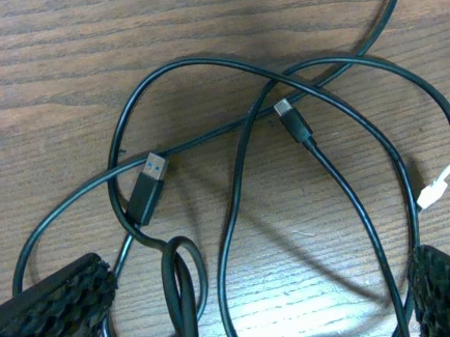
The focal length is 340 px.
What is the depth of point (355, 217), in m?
0.194
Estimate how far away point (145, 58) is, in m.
0.205
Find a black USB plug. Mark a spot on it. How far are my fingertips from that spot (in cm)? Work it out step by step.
Where the fingertips would meet: at (253, 270), depth ~ 9.5 cm
Black USB plug: at (146, 192), depth ~ 18.3 cm
Forward = object depth - fingertip depth = 18.3 - 9.5 = 8.8 cm
Right of the fingertips ~ -5.9 cm
Down from the fingertips ~ -1.1 cm
Straight-line distance = sqrt(forward**2 + right**2 + down**2) = sqrt(8.8**2 + (-5.9)**2 + (-1.1)**2) = 10.7 cm
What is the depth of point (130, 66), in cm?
20.5
